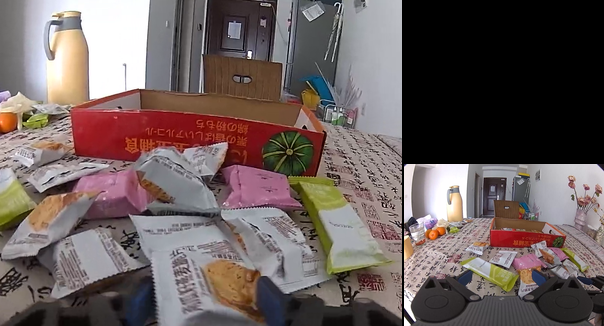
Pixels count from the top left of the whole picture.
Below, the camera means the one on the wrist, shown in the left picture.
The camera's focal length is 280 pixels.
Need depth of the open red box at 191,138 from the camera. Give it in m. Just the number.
0.334
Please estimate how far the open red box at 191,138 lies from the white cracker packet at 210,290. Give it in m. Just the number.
0.233
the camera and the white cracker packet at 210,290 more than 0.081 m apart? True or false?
true
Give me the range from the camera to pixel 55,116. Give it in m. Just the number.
0.660
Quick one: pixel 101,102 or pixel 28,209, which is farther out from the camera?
pixel 101,102
